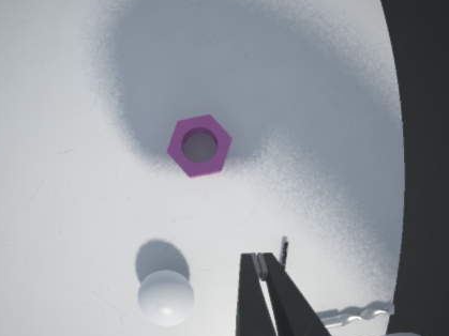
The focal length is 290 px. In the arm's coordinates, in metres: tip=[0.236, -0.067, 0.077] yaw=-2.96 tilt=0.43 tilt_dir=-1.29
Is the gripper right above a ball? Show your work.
Ball: at (165, 298)
Going straight down, the gripper lands at: (239, 235)
Gap right in the picture ≈ -0.048 m
Gap up in the picture ≈ -0.035 m
Picture right, in the arm's axes = (cos(yaw), sin(yaw)) = (cos(-2.96), sin(-2.96)) = (-0.984, -0.181)
Picture up, in the arm's axes = (-sin(yaw), cos(yaw)) = (0.181, -0.984)
Move = gap right × picture right + gap up × picture up = -0.048 × (-0.984, -0.181) + (-0.035) × (0.181, -0.984) = (0.041, 0.043) m
Goal = tip + move = (0.236, -0.067) + (0.041, 0.043) = (0.277, -0.024) m
Length of the move = √(0.041² + 0.043²) = 0.059 m
Lined up (within 0.02 m)? 0.059 ≥ 0.02, so no
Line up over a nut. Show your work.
Nut: at (199, 128)
Going straight down, the gripper lands at: (239, 235)
Gap right in the picture ≈ -0.029 m
Gap up in the picture ≈ 0.074 m
Picture right, in the arm's axes = (cos(yaw), sin(yaw)) = (cos(-2.96), sin(-2.96)) = (-0.984, -0.181)
Picture up, in the arm's axes = (-sin(yaw), cos(yaw)) = (0.181, -0.984)
Move = gap right × picture right + gap up × picture up = -0.029 × (-0.984, -0.181) + 0.074 × (0.181, -0.984) = (0.042, -0.068) m
Goal = tip + move = (0.236, -0.067) + (0.042, -0.068) = (0.278, -0.135) m
Length of the move = √(0.042² + (-0.068)²) = 0.080 m
Lined up before the move (within 0.02 m)? 0.080 ≥ 0.02, so no
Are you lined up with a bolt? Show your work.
Bolt: at (284, 254)
Going straight down, the gripper lands at: (239, 235)
Gap right in the picture ≈ 0.033 m
Gap up in the picture ≈ -0.013 m
Picture right, in the arm's axes = (cos(yaw), sin(yaw)) = (cos(-2.96), sin(-2.96)) = (-0.984, -0.181)
Picture up, in the arm's axes = (-sin(yaw), cos(yaw)) = (0.181, -0.984)
Move = gap right × picture right + gap up × picture up = 0.033 × (-0.984, -0.181) + (-0.013) × (0.181, -0.984) = (-0.035, 0.007) m
Goal = tip + move = (0.236, -0.067) + (-0.035, 0.007) = (0.201, -0.060) m
Length of the move = √((-0.035)² + 0.007²) = 0.036 m
Lined up (within 0.02 m)? 0.036 ≥ 0.02, so no
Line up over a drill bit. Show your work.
Drill bit: at (352, 318)
Going straight down, the gripper lands at: (239, 235)
Gap right in the picture ≈ 0.095 m
Gap up in the picture ≈ -0.069 m
Picture right, in the arm's axes = (cos(yaw), sin(yaw)) = (cos(-2.96), sin(-2.96)) = (-0.984, -0.181)
Picture up, in the arm's axes = (-sin(yaw), cos(yaw)) = (0.181, -0.984)
Move = gap right × picture right + gap up × picture up = 0.095 × (-0.984, -0.181) + (-0.069) × (0.181, -0.984) = (-0.106, 0.051) m
Goal = tip + move = (0.236, -0.067) + (-0.106, 0.051) = (0.130, -0.016) m
Length of the move = √((-0.106)² + 0.051²) = 0.118 m
Lined up before the move (within 0.02 m)? 0.118 ≥ 0.02, so no
